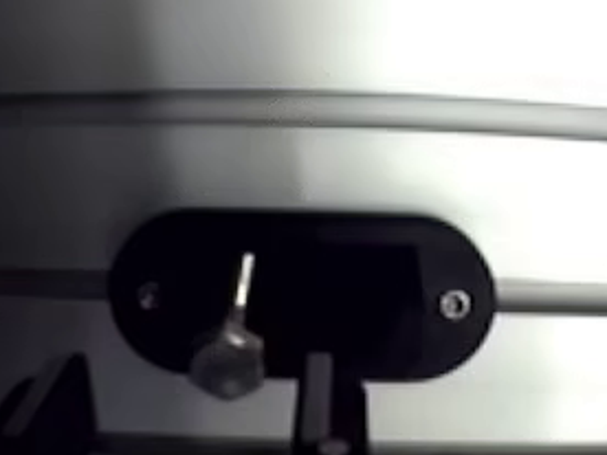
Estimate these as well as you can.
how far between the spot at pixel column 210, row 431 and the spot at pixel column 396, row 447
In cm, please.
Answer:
5.6 cm
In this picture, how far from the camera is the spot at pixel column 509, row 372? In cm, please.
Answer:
23.5 cm
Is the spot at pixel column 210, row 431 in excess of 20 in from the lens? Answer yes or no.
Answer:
no
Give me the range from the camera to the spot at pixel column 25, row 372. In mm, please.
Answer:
240 mm
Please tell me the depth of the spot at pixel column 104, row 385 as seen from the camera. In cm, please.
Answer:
24.1 cm
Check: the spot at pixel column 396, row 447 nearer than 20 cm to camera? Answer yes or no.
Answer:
no
